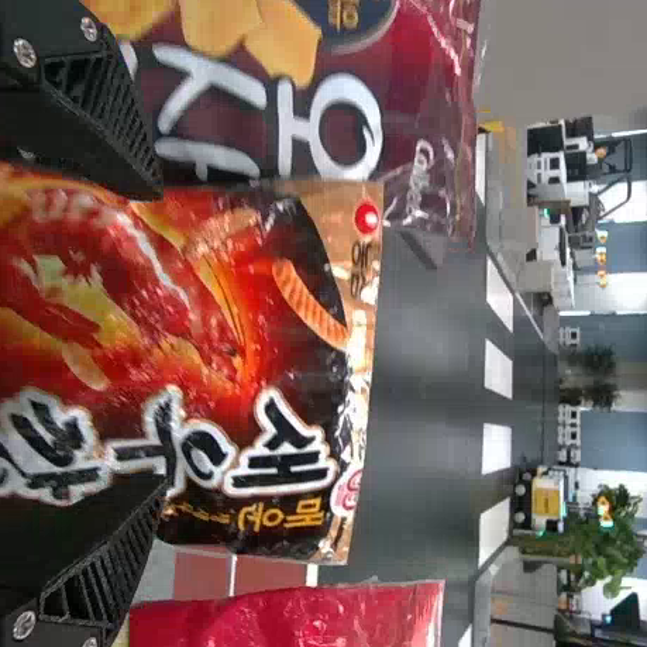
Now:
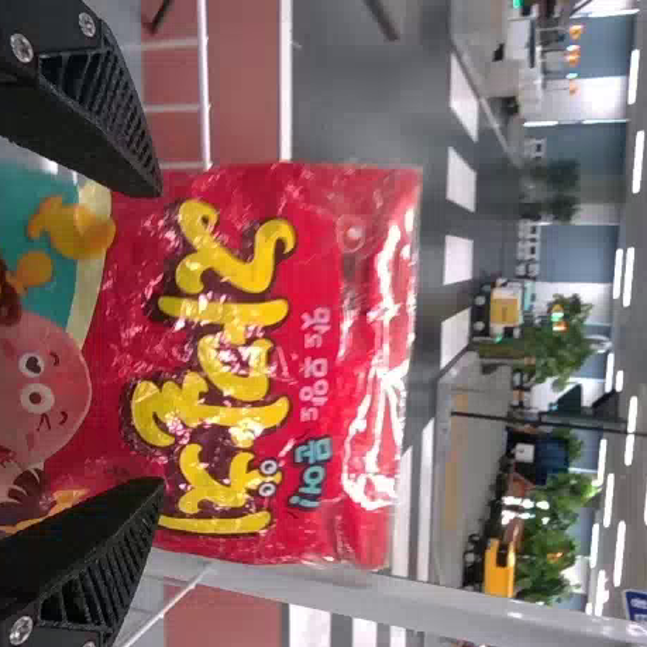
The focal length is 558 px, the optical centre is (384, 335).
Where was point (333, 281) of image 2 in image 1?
out of view
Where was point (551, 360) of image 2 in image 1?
[601, 559]
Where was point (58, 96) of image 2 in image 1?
on the gripper
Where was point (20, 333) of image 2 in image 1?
out of view
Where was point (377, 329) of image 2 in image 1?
out of view
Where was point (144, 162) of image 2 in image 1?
on the gripper
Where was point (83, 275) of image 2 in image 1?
out of view
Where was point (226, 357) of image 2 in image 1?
out of view
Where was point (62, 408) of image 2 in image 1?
out of view
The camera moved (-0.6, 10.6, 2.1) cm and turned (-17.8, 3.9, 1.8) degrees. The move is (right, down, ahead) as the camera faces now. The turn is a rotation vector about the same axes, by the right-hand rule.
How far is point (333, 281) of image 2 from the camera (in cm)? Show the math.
Match in image 1: out of view, so can't triangulate
Estimated depth ≈ 22.0 cm
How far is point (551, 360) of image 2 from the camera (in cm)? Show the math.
Match in image 1: (601, 559)
Lens distortion: small
Corrected for the turn = (601, 559) rotated by (17.8, -3.9, -1.8) degrees = (549, 366)
Shift in y = 366 - 360 = 6 px, too small to triangulate
Estimated depth ≈ 625.6 cm
